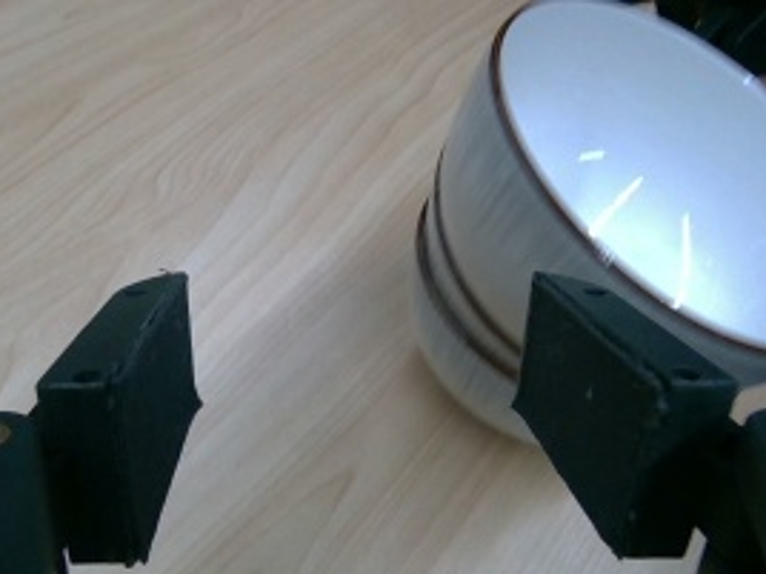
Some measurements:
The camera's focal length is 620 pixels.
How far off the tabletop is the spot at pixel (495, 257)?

9.7 cm

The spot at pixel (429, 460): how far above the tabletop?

0.0 cm

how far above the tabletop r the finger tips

13.1 cm

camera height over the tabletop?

22.0 cm

